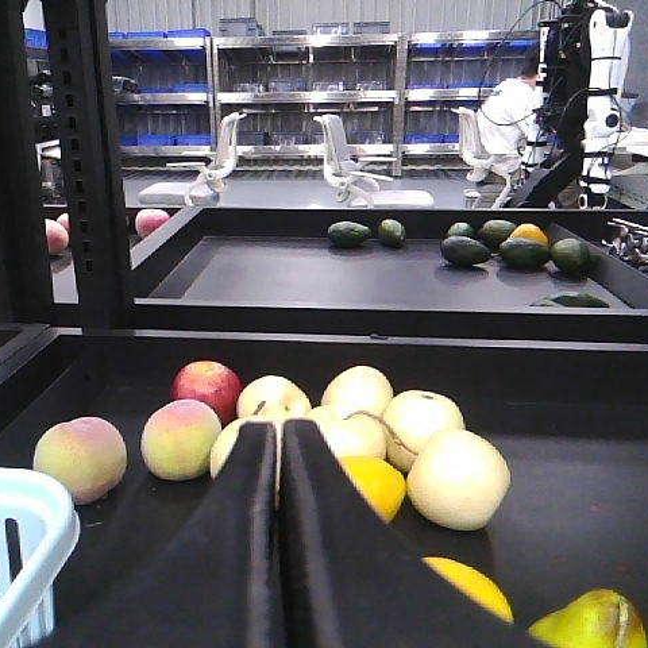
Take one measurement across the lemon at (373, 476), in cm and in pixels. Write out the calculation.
Actual size ≈ 5.0 cm
Edge pixels: (357, 457), (399, 505)
Size in the image = √((399 - 357)² + (505 - 457)²) = 64 px
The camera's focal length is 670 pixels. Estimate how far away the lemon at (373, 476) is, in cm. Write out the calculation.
Depth = focal length · actual size / size in the image = 670 · 5.0 / 64 = 52.3 cm
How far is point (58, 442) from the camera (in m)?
0.59
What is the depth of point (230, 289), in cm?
117.9
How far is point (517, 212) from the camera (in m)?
1.48
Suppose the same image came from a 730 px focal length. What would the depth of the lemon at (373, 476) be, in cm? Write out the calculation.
Depth = focal length · actual size / size in the image = 730 · 5.0 / 64 = 57.0 cm
